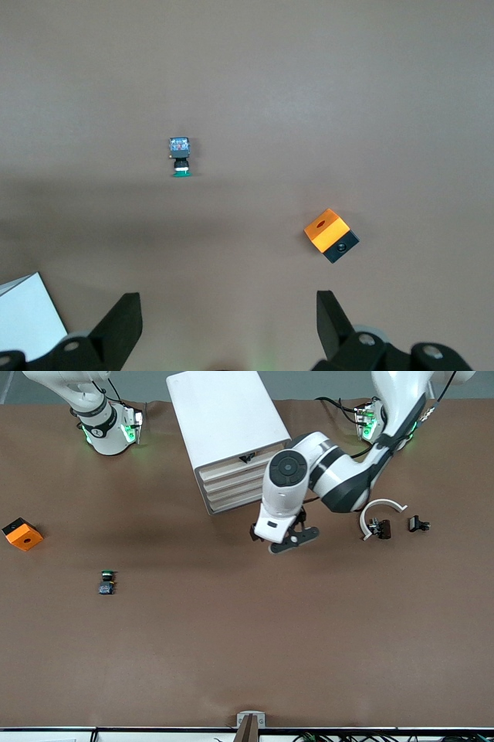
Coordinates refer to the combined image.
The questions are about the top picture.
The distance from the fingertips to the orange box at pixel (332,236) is 17.5 in.
